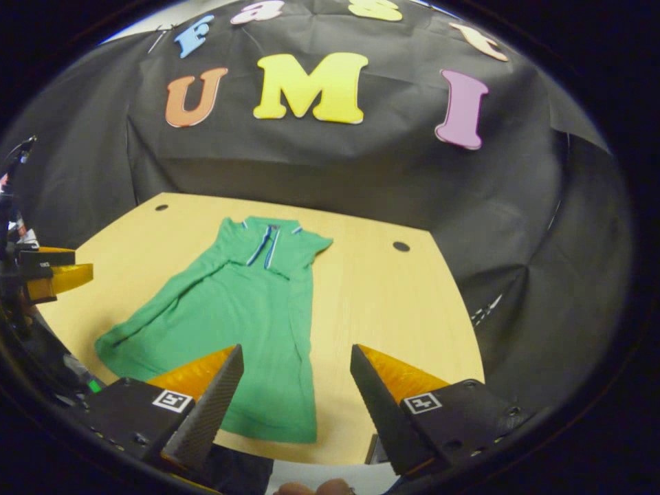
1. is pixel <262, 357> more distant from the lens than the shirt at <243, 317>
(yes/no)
no
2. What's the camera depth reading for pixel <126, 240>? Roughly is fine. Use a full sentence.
Pixel <126, 240> has a depth from the camera of 46 cm.
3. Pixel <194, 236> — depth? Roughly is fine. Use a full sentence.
Measured from the camera, pixel <194, 236> is 53 cm away.
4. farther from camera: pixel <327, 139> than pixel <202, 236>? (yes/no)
yes
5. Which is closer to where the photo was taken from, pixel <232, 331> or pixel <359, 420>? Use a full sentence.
Of the two, pixel <232, 331> and pixel <359, 420>, the one nearest the camera is pixel <359, 420>.
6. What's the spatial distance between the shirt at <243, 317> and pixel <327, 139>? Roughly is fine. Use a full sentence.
The actual distance between the shirt at <243, 317> and pixel <327, 139> is close to 59 cm.
